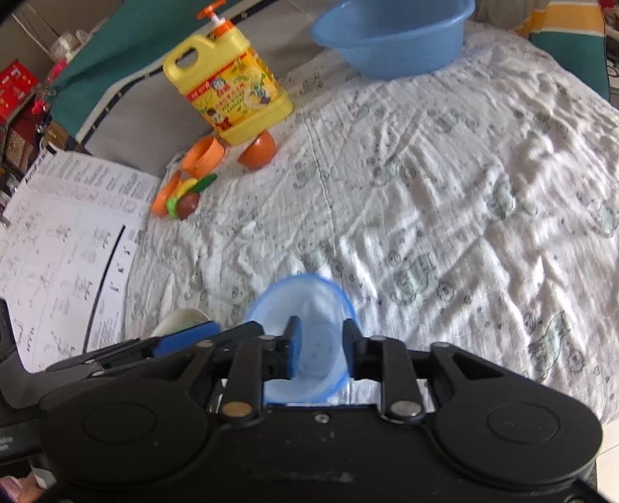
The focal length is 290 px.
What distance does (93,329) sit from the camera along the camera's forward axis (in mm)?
446

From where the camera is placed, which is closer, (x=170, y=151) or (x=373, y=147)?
(x=373, y=147)

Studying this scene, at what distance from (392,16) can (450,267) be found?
0.510m

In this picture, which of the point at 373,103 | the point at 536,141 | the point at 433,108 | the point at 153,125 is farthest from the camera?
the point at 153,125

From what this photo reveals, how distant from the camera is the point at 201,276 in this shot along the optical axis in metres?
0.373

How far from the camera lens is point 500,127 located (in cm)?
24.8

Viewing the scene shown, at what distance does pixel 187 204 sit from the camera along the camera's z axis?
1.537 feet

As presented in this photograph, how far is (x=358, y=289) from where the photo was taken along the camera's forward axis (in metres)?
0.250

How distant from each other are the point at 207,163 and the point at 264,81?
0.616 feet

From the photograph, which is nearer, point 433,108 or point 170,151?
point 433,108

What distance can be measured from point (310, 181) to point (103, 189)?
644mm

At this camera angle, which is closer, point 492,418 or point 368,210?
point 492,418

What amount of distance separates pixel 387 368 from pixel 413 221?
0.653 feet

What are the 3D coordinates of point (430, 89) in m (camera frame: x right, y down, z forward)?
(0.152, -0.231, 0.329)

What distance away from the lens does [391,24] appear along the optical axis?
16.49 inches

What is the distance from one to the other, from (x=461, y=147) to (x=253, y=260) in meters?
0.267

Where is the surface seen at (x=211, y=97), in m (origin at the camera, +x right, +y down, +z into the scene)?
(-0.187, -0.274, 0.418)

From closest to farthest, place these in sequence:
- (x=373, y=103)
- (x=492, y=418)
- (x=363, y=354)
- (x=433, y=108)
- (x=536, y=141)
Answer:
(x=492, y=418) → (x=363, y=354) → (x=536, y=141) → (x=433, y=108) → (x=373, y=103)

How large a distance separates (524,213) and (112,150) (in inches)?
37.40

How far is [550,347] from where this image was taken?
146 mm

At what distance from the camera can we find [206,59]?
359 mm

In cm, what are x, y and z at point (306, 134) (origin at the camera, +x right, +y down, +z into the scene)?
(-2.0, -18.3, 40.6)

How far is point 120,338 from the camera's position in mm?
467
